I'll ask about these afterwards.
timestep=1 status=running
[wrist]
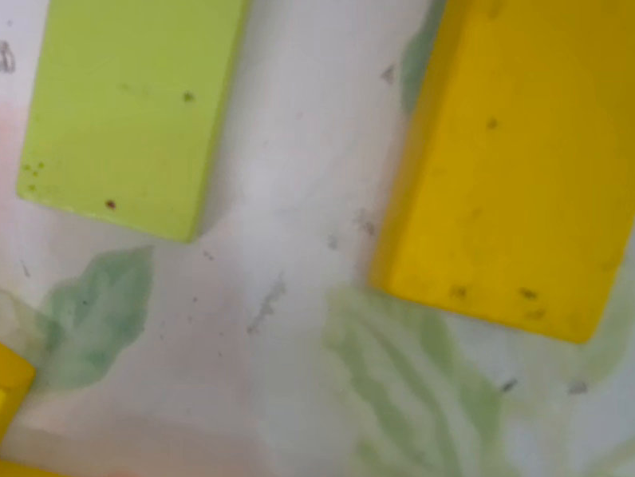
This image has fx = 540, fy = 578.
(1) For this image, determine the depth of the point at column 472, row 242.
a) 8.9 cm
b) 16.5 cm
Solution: a
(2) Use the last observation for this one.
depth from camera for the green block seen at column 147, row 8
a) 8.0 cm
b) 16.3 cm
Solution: a
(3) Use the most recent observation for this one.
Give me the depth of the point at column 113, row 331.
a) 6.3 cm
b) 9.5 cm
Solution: b
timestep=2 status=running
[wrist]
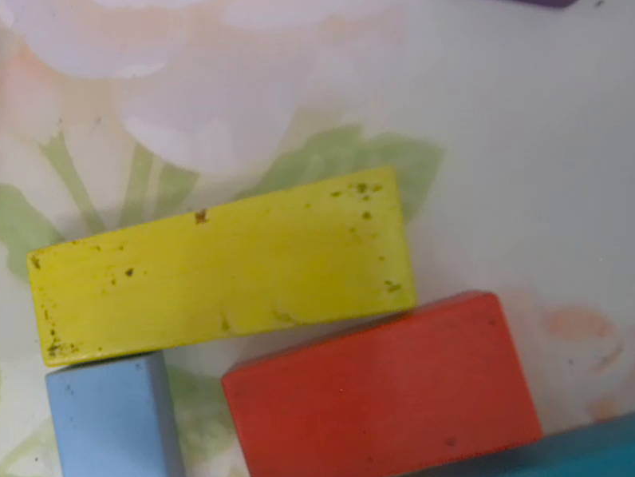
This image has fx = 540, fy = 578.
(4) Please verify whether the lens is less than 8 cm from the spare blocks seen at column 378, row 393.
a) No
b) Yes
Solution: a
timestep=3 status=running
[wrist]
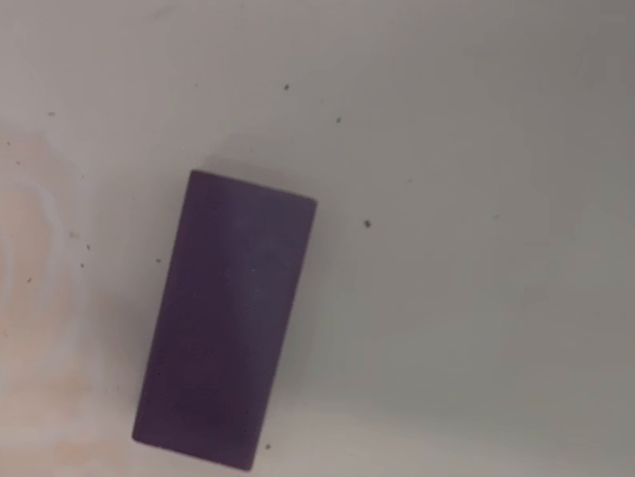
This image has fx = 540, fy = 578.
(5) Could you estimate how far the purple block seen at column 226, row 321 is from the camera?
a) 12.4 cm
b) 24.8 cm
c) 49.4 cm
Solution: a
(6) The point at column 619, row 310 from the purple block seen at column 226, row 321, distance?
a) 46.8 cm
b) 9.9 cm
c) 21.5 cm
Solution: b
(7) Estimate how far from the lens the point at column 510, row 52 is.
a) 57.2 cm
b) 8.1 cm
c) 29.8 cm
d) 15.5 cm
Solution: d
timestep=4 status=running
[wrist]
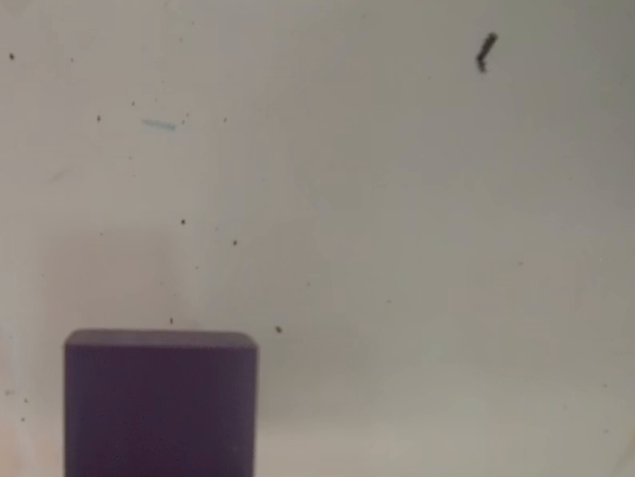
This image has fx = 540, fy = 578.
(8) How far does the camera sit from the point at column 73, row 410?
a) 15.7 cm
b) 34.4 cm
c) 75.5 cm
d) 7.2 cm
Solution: d
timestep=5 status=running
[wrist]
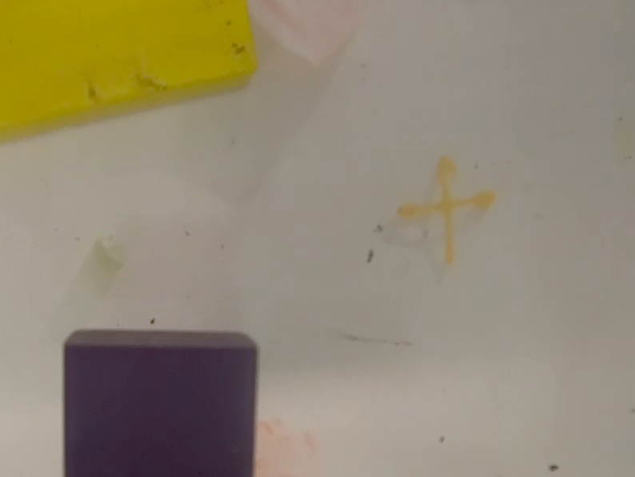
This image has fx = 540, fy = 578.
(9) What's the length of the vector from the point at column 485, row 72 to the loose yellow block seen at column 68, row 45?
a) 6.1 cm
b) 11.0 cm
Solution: b
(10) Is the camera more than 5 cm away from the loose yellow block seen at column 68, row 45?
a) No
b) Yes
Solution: b
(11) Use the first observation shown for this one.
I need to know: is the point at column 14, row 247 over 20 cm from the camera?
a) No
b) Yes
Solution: a
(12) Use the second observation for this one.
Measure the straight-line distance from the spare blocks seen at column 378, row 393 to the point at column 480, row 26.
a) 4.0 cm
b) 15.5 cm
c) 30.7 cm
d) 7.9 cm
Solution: d
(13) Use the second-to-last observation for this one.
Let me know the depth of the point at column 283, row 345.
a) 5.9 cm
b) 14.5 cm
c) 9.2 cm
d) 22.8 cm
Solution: b
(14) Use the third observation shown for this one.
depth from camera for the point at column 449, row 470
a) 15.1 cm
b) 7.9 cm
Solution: a
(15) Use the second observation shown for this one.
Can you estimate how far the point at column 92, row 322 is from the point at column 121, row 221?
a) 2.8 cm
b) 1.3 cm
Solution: a
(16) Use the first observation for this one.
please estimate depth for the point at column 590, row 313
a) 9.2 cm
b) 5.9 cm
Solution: a
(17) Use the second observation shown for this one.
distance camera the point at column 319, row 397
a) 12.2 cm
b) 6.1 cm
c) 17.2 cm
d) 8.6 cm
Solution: a
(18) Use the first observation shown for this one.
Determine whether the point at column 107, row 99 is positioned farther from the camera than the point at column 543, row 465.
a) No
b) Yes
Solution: a
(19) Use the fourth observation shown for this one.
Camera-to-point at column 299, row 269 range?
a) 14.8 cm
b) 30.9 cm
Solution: a
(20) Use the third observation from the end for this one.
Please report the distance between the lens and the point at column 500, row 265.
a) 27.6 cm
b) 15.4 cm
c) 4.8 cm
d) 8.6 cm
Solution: b
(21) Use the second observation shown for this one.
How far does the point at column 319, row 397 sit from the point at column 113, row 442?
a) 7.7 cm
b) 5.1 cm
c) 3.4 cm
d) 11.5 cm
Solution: b
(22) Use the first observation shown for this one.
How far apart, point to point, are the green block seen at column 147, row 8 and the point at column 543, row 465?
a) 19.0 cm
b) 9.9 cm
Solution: b
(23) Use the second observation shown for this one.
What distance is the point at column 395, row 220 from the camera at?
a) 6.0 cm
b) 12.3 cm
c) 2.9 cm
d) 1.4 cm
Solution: b
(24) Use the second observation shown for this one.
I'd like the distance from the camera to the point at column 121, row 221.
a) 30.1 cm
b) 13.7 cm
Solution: b
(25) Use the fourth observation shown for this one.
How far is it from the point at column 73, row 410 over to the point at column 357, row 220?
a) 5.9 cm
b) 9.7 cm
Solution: b
